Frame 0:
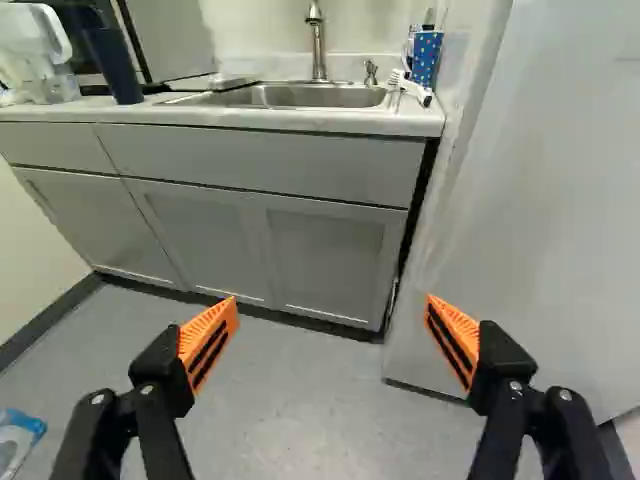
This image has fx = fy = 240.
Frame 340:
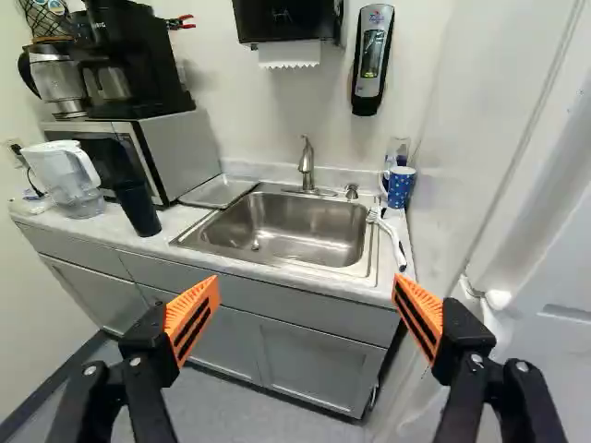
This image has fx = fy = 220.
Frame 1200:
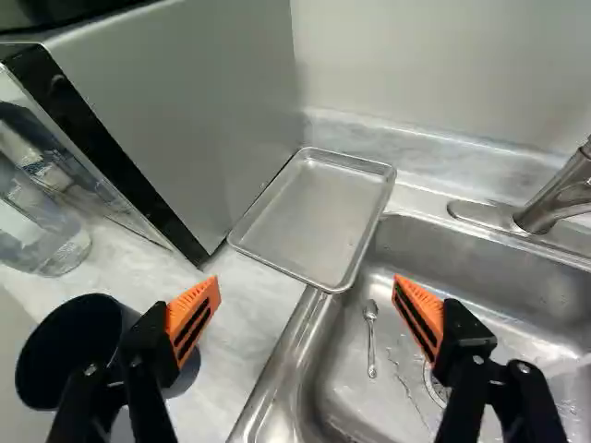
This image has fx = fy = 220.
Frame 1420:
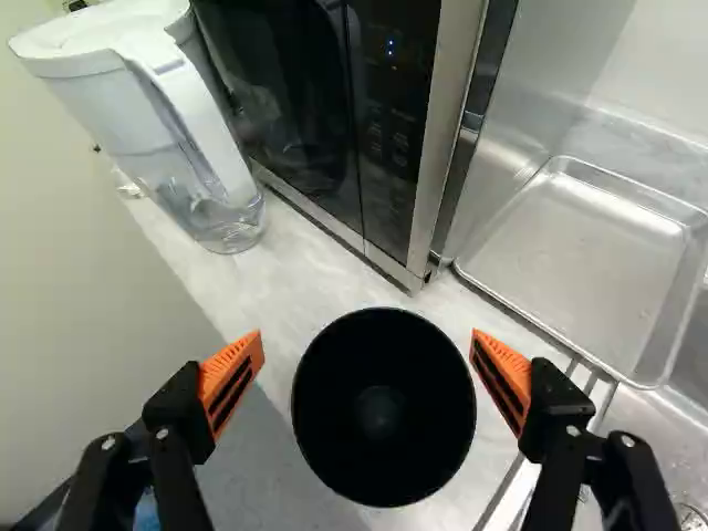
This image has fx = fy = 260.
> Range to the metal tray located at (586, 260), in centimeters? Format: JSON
{"result_cm": 35.7}
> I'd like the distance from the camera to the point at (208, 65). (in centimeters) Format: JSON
{"result_cm": 24.6}
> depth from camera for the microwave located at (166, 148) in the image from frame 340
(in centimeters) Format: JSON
{"result_cm": 80.5}
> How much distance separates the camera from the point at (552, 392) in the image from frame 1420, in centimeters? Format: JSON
{"result_cm": 11.2}
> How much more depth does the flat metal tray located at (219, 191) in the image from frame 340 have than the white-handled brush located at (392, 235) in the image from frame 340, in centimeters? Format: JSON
{"result_cm": 31.1}
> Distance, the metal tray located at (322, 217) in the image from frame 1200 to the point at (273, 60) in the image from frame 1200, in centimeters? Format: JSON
{"result_cm": 28.1}
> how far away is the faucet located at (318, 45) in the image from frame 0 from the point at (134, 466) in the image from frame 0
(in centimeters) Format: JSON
{"result_cm": 144.3}
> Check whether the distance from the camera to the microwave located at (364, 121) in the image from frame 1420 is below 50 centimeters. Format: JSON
{"result": true}
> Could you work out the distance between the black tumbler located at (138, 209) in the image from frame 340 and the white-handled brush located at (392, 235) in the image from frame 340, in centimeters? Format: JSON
{"result_cm": 76.0}
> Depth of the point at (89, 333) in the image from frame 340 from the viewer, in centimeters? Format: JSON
{"result_cm": 119.1}
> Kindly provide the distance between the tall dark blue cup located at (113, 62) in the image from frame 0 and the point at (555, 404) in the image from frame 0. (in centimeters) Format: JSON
{"result_cm": 94.3}
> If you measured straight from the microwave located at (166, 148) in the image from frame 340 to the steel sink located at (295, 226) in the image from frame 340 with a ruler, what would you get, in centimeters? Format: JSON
{"result_cm": 58.3}
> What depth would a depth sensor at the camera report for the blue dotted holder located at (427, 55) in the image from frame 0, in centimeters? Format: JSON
{"result_cm": 71.8}
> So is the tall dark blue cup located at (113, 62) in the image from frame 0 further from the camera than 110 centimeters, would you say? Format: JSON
{"result": false}
